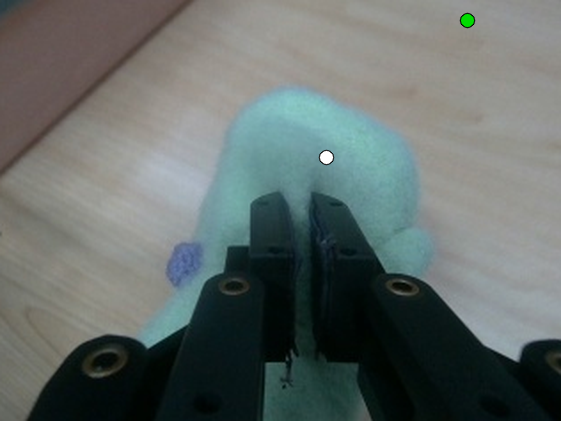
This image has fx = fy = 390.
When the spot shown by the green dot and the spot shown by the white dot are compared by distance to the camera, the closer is the spot shown by the white dot.
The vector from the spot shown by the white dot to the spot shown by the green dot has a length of 25.4 cm.
